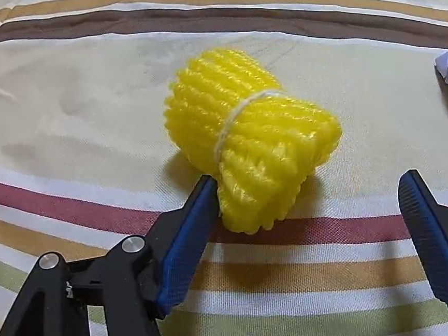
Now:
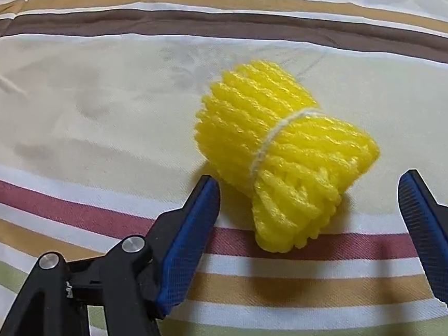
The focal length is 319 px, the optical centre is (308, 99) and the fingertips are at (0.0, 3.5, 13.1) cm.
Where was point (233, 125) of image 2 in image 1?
[197, 108]
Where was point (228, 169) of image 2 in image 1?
[196, 154]
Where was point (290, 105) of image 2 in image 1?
[252, 86]
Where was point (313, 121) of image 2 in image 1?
[273, 100]
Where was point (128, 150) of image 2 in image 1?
[107, 144]
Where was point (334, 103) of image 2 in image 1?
[308, 90]
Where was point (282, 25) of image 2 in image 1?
[256, 17]
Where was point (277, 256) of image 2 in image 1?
[245, 240]
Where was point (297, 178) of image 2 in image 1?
[256, 154]
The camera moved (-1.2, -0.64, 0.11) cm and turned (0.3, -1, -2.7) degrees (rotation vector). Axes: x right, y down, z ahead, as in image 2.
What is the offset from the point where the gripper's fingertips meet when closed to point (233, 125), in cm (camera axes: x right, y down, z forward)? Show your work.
Same point in image 1: (197, 108)
Lens distortion: too large to triangulate
Estimated depth ≈ 11.4 cm
Right of the camera = (x - centre x) × depth / focal length = (233 - 308) × 11.4 / 319 = -2.7 cm
Down from the camera = (y - centre y) × depth / focal length = (125 - 99) × 11.4 / 319 = 0.9 cm
Offset = (right, down, depth) - fingertips = (-2.7, 0.9, 11.4) - (0.0, 3.5, 13.1) = (-2.7, -2.6, -1.7) cm
Between the fingers? no
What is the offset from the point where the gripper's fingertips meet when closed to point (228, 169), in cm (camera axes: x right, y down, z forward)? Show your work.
Same point in image 1: (196, 154)
Lens distortion: too large to triangulate
Estimated depth ≈ 11.6 cm
Right of the camera ≈ -3.0 cm
Down from the camera ≈ 2.7 cm
Offset = (right, down, depth) - fingertips = (-3.0, 2.7, 11.6) - (0.0, 3.5, 13.1) = (-3.0, -0.8, -1.5) cm
Between the fingers? maybe
